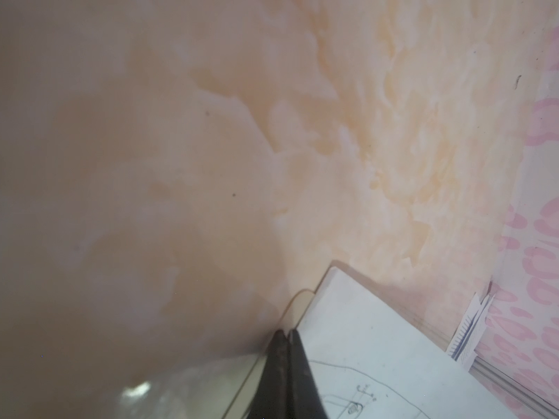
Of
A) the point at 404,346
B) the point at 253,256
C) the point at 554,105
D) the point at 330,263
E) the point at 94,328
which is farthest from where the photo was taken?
the point at 554,105

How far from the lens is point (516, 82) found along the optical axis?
0.597 feet

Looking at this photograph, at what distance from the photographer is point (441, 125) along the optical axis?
0.129m

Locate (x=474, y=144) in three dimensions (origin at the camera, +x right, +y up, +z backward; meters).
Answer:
(0.143, 0.044, -0.168)

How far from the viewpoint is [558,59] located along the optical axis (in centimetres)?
23.2

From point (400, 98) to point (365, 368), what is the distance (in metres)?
0.135

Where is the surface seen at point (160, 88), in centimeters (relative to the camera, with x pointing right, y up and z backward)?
(-2.5, 2.4, -5.0)

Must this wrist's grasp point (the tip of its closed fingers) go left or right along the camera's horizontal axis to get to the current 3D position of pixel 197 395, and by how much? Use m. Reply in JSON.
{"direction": "left", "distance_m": 0.029}

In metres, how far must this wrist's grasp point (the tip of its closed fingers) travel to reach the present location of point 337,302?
0.031

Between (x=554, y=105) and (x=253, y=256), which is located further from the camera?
(x=554, y=105)

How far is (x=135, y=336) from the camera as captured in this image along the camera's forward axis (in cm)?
6.2

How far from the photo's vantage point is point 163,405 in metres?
0.074

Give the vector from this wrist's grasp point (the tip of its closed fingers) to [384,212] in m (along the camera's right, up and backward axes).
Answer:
(0.052, 0.049, -0.024)

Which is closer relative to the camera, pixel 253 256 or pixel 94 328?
pixel 94 328

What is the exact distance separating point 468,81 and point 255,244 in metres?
0.152

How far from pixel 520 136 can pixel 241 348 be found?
336 millimetres

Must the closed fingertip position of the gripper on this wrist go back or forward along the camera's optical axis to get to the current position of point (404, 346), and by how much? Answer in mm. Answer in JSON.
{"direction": "forward", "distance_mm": 50}

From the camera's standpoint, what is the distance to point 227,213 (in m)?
0.067

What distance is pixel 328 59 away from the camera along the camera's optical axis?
72mm

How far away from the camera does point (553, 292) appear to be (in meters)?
0.410

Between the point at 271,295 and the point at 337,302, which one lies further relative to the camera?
the point at 337,302

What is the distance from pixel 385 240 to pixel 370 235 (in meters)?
0.018

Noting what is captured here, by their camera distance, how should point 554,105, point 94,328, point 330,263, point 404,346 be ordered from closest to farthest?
point 94,328, point 330,263, point 404,346, point 554,105

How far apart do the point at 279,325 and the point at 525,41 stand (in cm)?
25.3

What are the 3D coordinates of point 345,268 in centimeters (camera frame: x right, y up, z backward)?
(3.2, -2.6, -11.1)

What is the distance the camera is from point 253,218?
7.3 centimetres

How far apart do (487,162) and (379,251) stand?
16.1 centimetres
